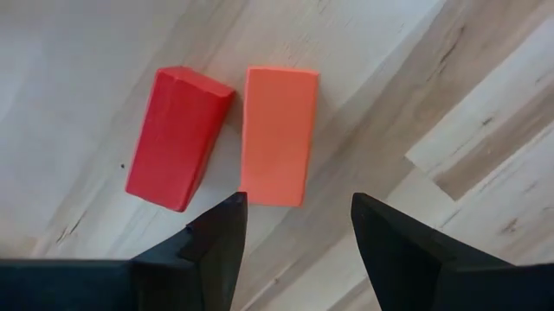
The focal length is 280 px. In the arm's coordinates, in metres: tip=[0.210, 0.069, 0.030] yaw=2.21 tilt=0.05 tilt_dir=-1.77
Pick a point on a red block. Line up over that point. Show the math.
Red block: at (179, 138)
Spot straight below the gripper: (303, 190)
Error right in the picture: about -0.052 m
Error up in the picture: about 0.025 m
Picture right, in the arm's axes = (cos(yaw), sin(yaw)) = (cos(2.21), sin(2.21)) = (-0.597, 0.803)
Picture up, in the arm's axes = (-sin(yaw), cos(yaw)) = (-0.803, -0.597)
Move = error right * picture right + error up * picture up = -0.052 * (-0.597, 0.803) + 0.025 * (-0.803, -0.597) = (0.011, -0.057) m
Target = tip + move = (0.210, 0.069) + (0.011, -0.057) = (0.221, 0.012) m
Distance to move = sqrt(0.011^2 + (-0.057)^2) = 0.058 m
Lined up before moving (within 0.02 m)? 0.058 >= 0.02, so no
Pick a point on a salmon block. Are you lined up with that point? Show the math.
Salmon block: at (278, 136)
Spot straight below the gripper: (303, 190)
Error right in the picture: about -0.011 m
Error up in the picture: about 0.024 m
Picture right, in the arm's axes = (cos(yaw), sin(yaw)) = (cos(2.21), sin(2.21)) = (-0.597, 0.803)
Picture up, in the arm's axes = (-sin(yaw), cos(yaw)) = (-0.803, -0.597)
Move = error right * picture right + error up * picture up = -0.011 * (-0.597, 0.803) + 0.024 * (-0.803, -0.597) = (-0.013, -0.023) m
Target = tip + move = (0.210, 0.069) + (-0.013, -0.023) = (0.197, 0.046) m
Distance to move = sqrt((-0.013)^2 + (-0.023)^2) = 0.026 m
Lined up (within 0.02 m)? 0.026 >= 0.02, so no
